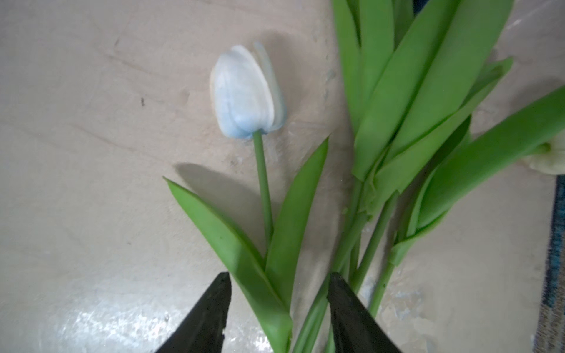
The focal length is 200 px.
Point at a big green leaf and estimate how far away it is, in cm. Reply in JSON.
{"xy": [230, 246], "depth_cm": 10.4}
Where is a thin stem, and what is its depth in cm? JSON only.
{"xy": [257, 136], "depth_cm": 10.4}
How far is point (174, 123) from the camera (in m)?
0.119
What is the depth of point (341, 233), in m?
0.125
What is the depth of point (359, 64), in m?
0.102
